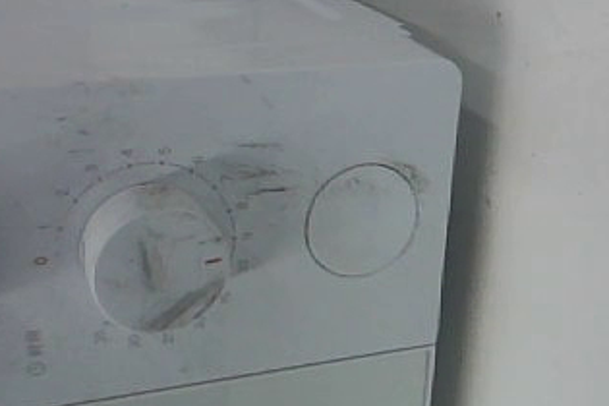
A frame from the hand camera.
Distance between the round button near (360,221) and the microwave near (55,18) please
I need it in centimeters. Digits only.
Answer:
11.8
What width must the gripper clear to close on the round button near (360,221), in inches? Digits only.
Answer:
1.3
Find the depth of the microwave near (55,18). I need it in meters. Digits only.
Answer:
0.306
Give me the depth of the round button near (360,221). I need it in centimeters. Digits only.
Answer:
28.0
